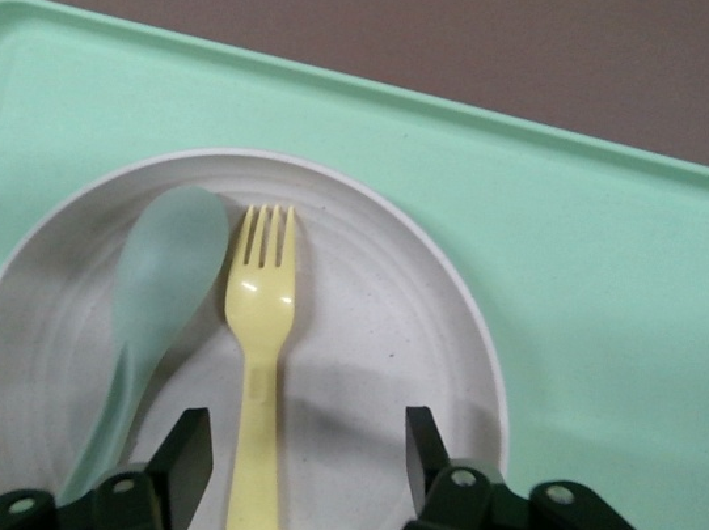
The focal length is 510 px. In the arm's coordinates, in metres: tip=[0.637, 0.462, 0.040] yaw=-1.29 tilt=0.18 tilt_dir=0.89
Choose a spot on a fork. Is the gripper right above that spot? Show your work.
Fork: at (258, 361)
Spot straight below the gripper: (322, 400)
Offset right in the picture ~ -0.022 m
Offset up in the picture ~ 0.017 m
Picture right, in the arm's axes = (cos(yaw), sin(yaw)) = (cos(-1.29), sin(-1.29)) = (0.277, -0.961)
Picture up, in the arm's axes = (-sin(yaw), cos(yaw)) = (0.961, 0.277)
Move = offset right * picture right + offset up * picture up = -0.022 * (0.277, -0.961) + 0.017 * (0.961, 0.277) = (0.010, 0.026) m
New position = tip + move = (0.637, 0.462) + (0.010, 0.026) = (0.647, 0.488) m
Distance to move = sqrt(0.010**2 + 0.026**2) = 0.028 m
Lined up (within 0.02 m)? 0.028 >= 0.02, so no
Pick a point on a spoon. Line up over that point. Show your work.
Spoon: at (155, 310)
Spot straight below the gripper: (322, 400)
Offset right in the picture ~ -0.056 m
Offset up in the picture ~ 0.038 m
Picture right, in the arm's axes = (cos(yaw), sin(yaw)) = (cos(-1.29), sin(-1.29)) = (0.277, -0.961)
Picture up, in the arm's axes = (-sin(yaw), cos(yaw)) = (0.961, 0.277)
Move = offset right * picture right + offset up * picture up = -0.056 * (0.277, -0.961) + 0.038 * (0.961, 0.277) = (0.021, 0.064) m
New position = tip + move = (0.637, 0.462) + (0.021, 0.064) = (0.658, 0.526) m
Distance to move = sqrt(0.021**2 + 0.064**2) = 0.067 m
Lined up before moving (within 0.02 m)? 0.067 >= 0.02, so no
